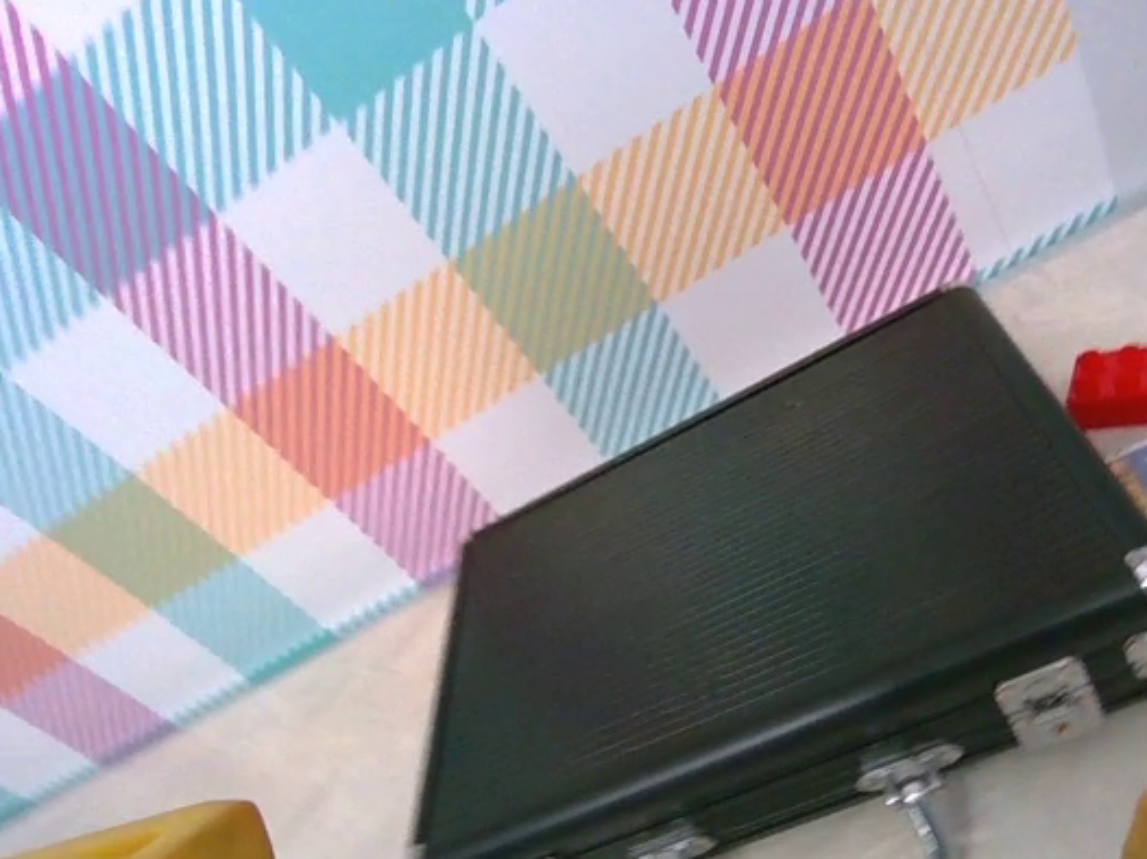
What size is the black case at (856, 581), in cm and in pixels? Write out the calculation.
True span ≈ 28.8 cm
Edge pixels: (423, 786), (1103, 465)
Apparent span = √((1103 - 423)² + (786 - 465)²) = 752 px
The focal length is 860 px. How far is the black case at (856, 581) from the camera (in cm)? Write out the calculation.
Depth = focal length · true span / apparent span = 860 · 28.8 / 752 = 32.9 cm
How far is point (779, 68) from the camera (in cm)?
44.7
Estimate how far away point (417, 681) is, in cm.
52.6
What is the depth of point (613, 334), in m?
0.53
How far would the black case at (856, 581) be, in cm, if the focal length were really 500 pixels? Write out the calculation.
Depth = focal length · true span / apparent span = 500 · 28.8 / 752 = 19.1 cm
